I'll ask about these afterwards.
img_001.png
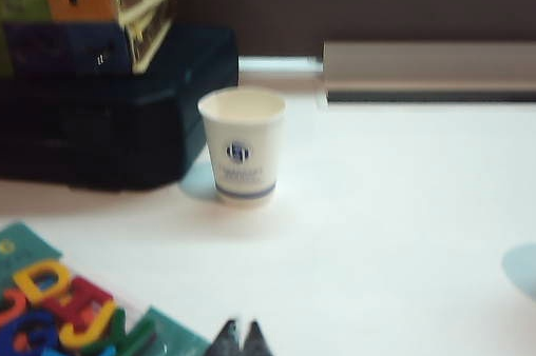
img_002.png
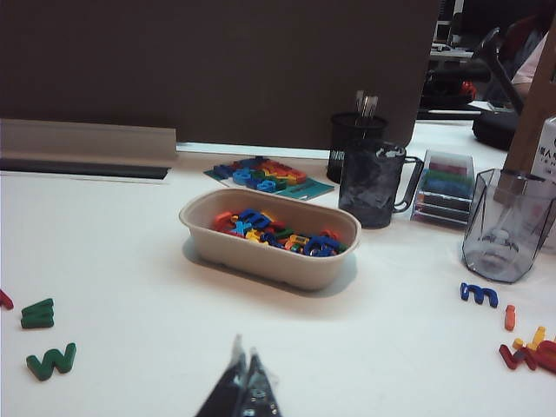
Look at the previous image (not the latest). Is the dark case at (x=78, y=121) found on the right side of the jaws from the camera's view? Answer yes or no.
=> No
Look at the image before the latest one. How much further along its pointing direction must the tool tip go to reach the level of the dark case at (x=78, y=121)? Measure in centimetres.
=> Approximately 29.9 centimeters
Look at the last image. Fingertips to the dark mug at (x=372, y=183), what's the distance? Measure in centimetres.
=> Approximately 41.4 centimeters
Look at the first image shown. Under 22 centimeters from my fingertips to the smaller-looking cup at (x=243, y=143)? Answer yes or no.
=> No
